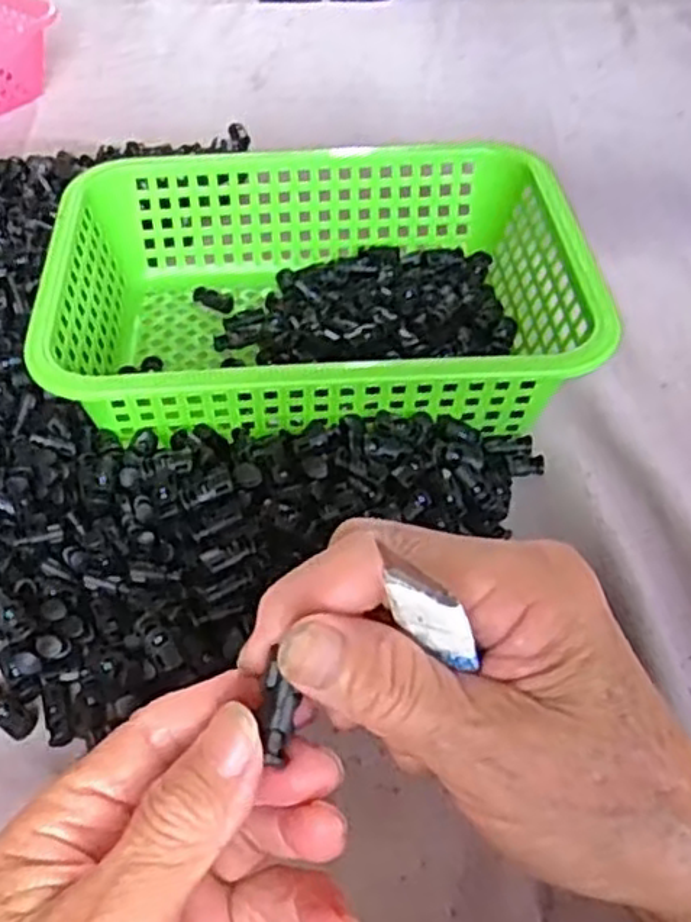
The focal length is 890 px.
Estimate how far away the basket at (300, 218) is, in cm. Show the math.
Edges: (30, 314), (619, 314)
Actual size: about 34.9 cm
Size in pixels = 619 - 30 = 589 px
Depth = focal length * actual size / size in pixels = 890 * 34.9 / 589 = 52.7 cm
